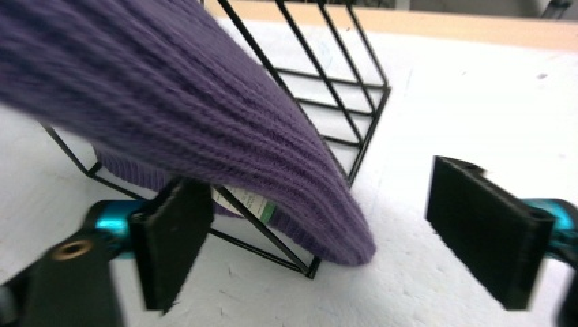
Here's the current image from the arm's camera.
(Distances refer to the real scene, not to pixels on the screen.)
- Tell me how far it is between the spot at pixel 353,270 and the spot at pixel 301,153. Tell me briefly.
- Around 95 millimetres, point to point.
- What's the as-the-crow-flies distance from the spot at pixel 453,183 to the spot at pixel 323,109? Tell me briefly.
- Close to 159 millimetres.
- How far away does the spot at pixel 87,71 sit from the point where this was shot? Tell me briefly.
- Close to 58 millimetres.
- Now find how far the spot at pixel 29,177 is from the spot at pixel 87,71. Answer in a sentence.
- It's about 254 millimetres.
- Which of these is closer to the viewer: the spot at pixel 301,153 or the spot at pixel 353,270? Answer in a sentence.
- That's the spot at pixel 301,153.
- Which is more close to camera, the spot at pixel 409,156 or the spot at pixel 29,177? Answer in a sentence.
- The spot at pixel 409,156 sits closer.
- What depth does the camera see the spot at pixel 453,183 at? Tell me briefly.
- Looks like 89 millimetres.
